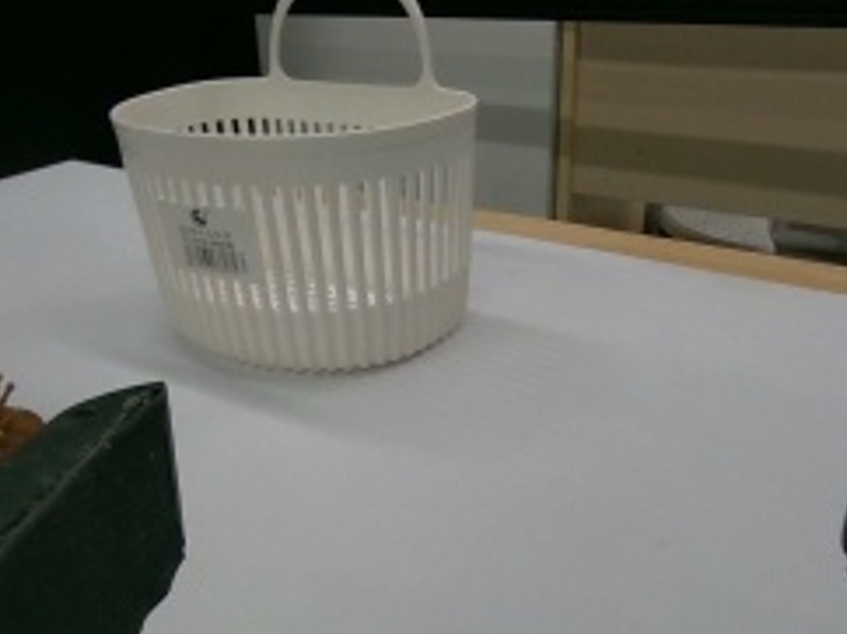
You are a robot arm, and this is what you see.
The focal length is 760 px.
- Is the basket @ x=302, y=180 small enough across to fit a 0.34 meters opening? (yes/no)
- Yes.
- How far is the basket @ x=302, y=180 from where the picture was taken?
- I'd estimate 27.4 centimeters.
